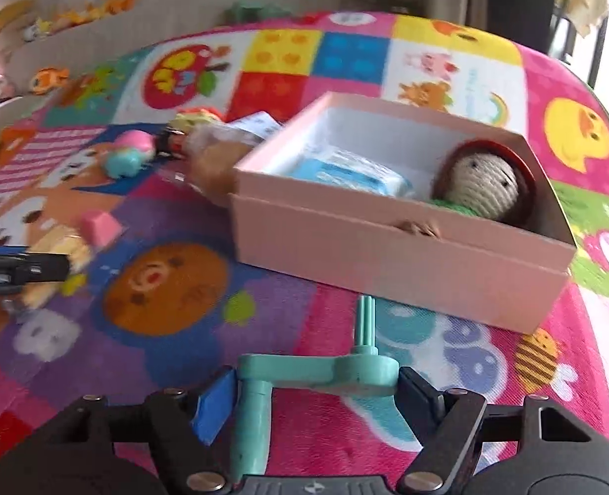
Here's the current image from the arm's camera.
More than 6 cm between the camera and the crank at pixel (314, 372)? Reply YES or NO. YES.
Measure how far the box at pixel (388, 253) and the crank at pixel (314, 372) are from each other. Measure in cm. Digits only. 9.7
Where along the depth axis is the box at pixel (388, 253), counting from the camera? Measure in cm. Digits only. 19.7
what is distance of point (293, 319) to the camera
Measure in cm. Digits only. 20.6
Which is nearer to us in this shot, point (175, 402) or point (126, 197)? point (175, 402)
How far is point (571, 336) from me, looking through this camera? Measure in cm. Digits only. 19.3
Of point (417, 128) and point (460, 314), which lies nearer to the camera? point (460, 314)
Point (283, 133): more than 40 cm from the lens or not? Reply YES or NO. NO.
